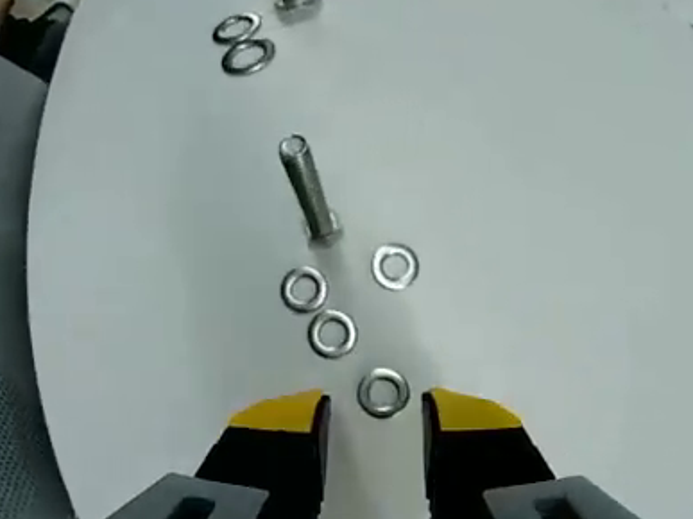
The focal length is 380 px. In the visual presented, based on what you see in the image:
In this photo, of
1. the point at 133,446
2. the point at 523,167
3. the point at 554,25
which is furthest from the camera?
the point at 554,25

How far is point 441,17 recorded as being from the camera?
208 mm

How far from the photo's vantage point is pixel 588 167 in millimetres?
162

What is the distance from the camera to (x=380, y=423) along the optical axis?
0.446 ft

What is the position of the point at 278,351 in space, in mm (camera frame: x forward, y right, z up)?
(149, -28, -38)

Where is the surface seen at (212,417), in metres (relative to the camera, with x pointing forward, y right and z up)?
(0.142, -0.056, -0.067)

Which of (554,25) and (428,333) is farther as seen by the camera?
(554,25)

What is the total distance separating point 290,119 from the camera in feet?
0.617

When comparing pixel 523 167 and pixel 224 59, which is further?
pixel 224 59

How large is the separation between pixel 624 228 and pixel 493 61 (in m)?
0.123

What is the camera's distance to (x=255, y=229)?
6.62 inches

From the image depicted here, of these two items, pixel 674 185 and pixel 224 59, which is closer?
pixel 674 185

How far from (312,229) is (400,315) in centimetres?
5.0

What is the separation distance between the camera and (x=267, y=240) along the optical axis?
0.166 metres

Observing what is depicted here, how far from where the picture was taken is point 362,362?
0.475 feet

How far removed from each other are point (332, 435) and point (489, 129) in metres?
0.160

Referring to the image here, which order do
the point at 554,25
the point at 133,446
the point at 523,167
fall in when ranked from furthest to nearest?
the point at 554,25
the point at 523,167
the point at 133,446

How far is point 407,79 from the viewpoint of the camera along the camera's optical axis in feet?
0.625

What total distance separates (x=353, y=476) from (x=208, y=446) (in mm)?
61

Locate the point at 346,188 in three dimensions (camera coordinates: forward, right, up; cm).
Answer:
(17.1, 0.0, 3.2)

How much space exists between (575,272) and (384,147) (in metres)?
0.108

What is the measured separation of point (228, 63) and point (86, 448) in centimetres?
23.8

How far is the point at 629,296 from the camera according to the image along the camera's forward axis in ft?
0.456
